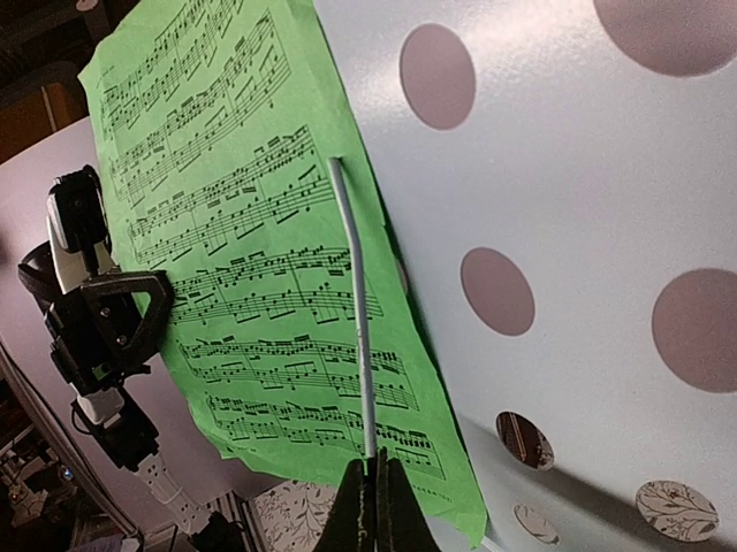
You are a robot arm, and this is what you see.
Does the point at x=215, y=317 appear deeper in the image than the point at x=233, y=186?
Yes
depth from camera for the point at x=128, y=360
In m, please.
Estimated at 0.215 m.
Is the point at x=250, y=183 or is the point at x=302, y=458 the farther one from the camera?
Probably the point at x=302, y=458.
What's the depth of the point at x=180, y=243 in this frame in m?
Around 0.176 m.
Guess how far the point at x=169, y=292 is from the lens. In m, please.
0.193 m or so.
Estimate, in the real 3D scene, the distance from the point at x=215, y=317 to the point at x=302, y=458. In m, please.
0.089 m
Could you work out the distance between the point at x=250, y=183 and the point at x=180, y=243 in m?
It's about 0.065 m.
